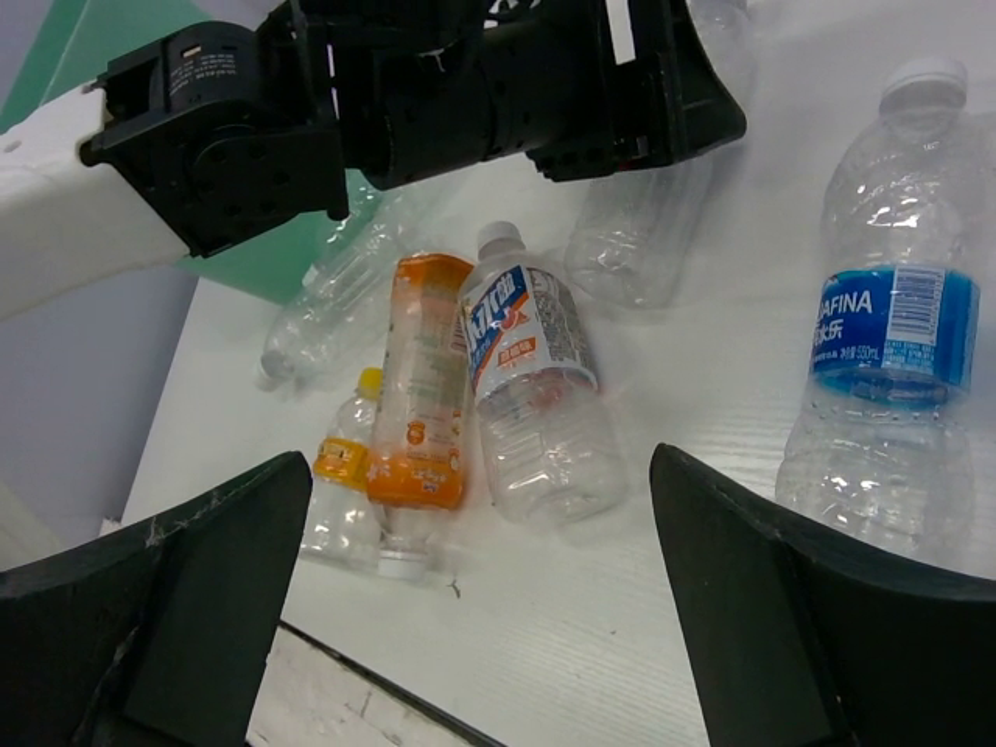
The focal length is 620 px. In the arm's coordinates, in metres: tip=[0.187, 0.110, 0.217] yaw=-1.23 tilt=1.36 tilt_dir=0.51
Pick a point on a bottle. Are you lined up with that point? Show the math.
Bottle: pixel (554, 466)
Going straight down, the gripper lands at: (755, 552)
Offset right in the picture ≈ -0.077 m
Offset up in the picture ≈ 0.045 m
Picture right, in the arm's axes = (cos(yaw), sin(yaw)) = (cos(-1.23), sin(-1.23)) = (0.334, -0.942)
Picture up, in the arm's axes = (-sin(yaw), cos(yaw)) = (0.942, 0.334)
Move = offset right × picture right + offset up × picture up = -0.077 × (0.334, -0.942) + 0.045 × (0.942, 0.334) = (0.017, 0.088) m
Goal = tip + move = (0.187, 0.110) + (0.017, 0.088) = (0.204, 0.198) m
Length of the move = √(0.017² + 0.088²) = 0.090 m
Lined up (within 0.02 m)? 0.090 ≥ 0.02, so no
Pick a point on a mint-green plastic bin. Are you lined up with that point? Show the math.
Mint-green plastic bin: pixel (84, 31)
Going straight down, the gripper lands at: (755, 552)
Offset right in the picture ≈ -0.275 m
Offset up in the picture ≈ 0.320 m
Picture right, in the arm's axes = (cos(yaw), sin(yaw)) = (cos(-1.23), sin(-1.23)) = (0.334, -0.942)
Picture up, in the arm's axes = (-sin(yaw), cos(yaw)) = (0.942, 0.334)
Move = offset right × picture right + offset up × picture up = -0.275 × (0.334, -0.942) + 0.320 × (0.942, 0.334) = (0.210, 0.366) m
Goal = tip + move = (0.187, 0.110) + (0.210, 0.366) = (0.397, 0.476) m
Length of the move = √(0.210² + 0.366²) = 0.422 m
Lined up (within 0.02 m)? 0.422 ≥ 0.02, so no
